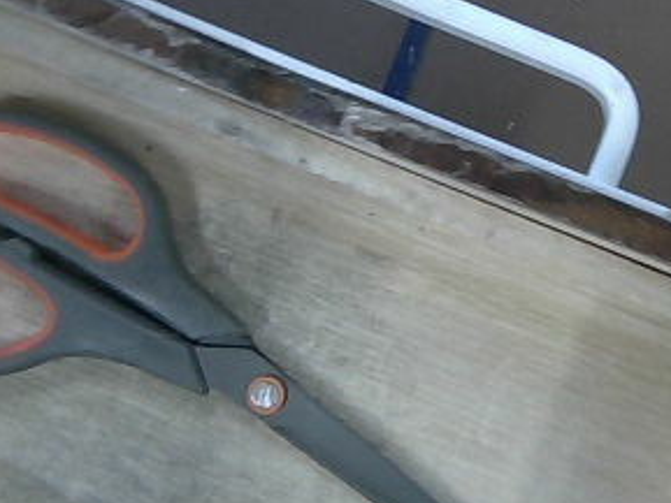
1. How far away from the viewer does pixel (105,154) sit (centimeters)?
Roughly 31.2 centimeters from the viewpoint.
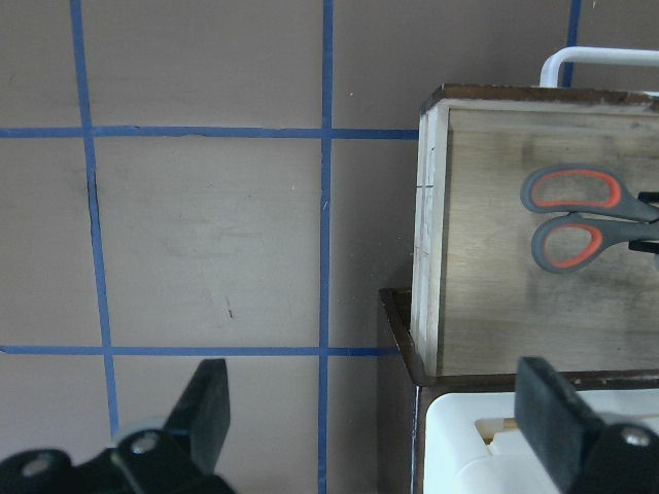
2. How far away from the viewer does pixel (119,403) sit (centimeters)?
Roughly 54.1 centimeters from the viewpoint.
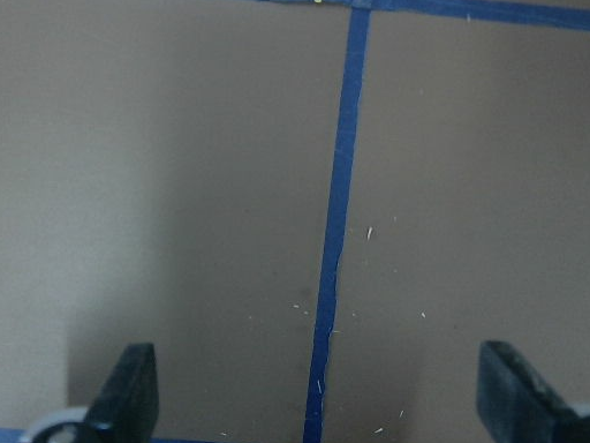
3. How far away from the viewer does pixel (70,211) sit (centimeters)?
Roughly 26.8 centimeters from the viewpoint.
